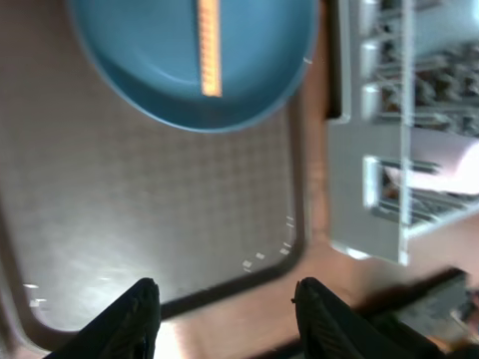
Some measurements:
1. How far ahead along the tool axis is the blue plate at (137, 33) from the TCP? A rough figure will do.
Close to 23 centimetres.
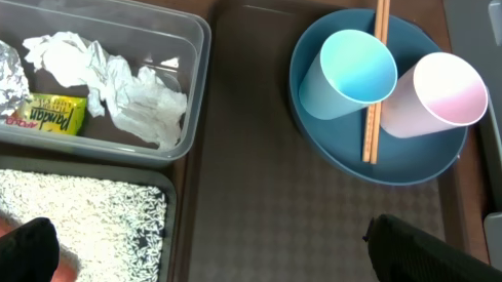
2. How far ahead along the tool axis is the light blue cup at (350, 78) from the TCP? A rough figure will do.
Close to 27 centimetres.
